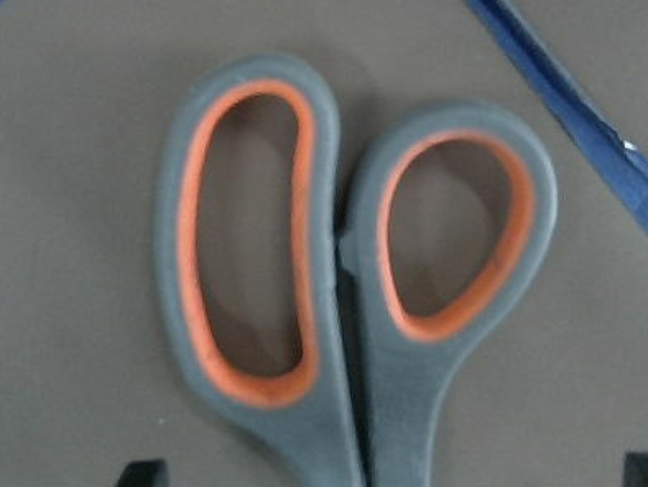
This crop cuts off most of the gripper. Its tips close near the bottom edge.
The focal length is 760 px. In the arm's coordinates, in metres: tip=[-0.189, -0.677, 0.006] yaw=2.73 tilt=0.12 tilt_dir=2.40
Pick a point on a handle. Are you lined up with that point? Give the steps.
Handle: pixel (300, 410)
Going straight down, the gripper lands at: (391, 477)
Offset right in the picture ≈ -0.019 m
Offset up in the picture ≈ 0.017 m
Picture right, in the arm's axes = (cos(yaw), sin(yaw)) = (cos(2.73), sin(2.73)) = (-0.916, 0.400)
Picture up, in the arm's axes = (-sin(yaw), cos(yaw)) = (-0.400, -0.916)
Move = offset right * picture right + offset up * picture up = -0.019 * (-0.916, 0.400) + 0.017 * (-0.400, -0.916) = (0.011, -0.023) m
New position = tip + move = (-0.189, -0.677) + (0.011, -0.023) = (-0.178, -0.700) m
Length of the move = sqrt(0.011^2 + (-0.023)^2) = 0.025 m
Lined up (within 0.02 m)? 0.025 >= 0.02, so no
